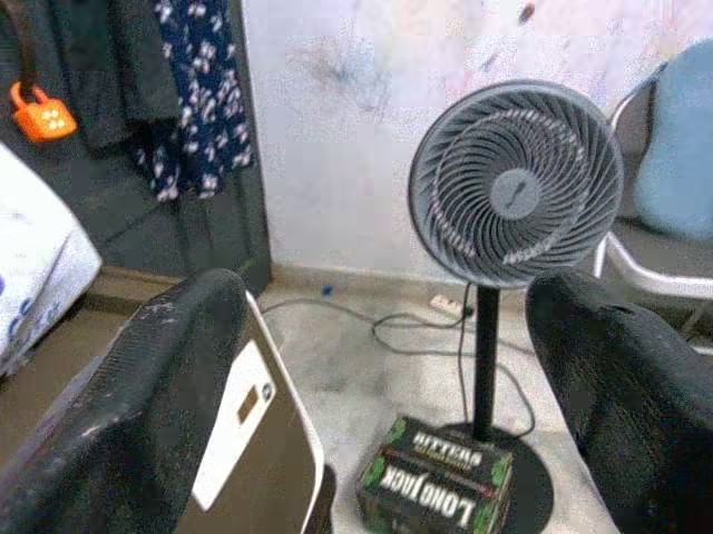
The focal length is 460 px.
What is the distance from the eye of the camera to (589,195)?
563 millimetres

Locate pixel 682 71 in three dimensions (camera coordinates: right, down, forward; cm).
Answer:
(73.0, -44.1, 101.6)

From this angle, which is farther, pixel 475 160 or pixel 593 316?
pixel 475 160

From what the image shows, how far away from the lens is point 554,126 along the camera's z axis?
54.1cm

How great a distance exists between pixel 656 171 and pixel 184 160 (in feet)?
3.408

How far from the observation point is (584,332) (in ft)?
0.260

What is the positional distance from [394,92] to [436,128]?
28.29 inches

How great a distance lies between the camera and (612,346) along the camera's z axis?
71 mm

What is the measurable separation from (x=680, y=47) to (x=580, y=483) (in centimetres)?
100.3

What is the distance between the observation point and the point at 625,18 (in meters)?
1.038

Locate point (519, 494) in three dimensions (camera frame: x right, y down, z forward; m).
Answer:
(0.313, 0.442, 0.878)

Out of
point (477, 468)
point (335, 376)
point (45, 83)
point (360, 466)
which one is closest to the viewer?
point (45, 83)

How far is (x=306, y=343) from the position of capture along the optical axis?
4.183 ft

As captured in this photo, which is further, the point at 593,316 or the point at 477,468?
the point at 477,468

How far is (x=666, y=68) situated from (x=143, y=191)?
3.891 feet

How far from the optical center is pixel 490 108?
0.540m

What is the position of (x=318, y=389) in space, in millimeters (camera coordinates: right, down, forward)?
(-101, 306, 1133)

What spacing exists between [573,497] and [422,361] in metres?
0.457

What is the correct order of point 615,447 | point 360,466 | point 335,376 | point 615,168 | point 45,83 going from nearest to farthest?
point 615,447 → point 615,168 → point 45,83 → point 360,466 → point 335,376

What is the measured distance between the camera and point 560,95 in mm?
526

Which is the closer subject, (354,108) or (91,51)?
(91,51)

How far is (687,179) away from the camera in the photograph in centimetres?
101.9

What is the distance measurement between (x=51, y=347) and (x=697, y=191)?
4.023 ft
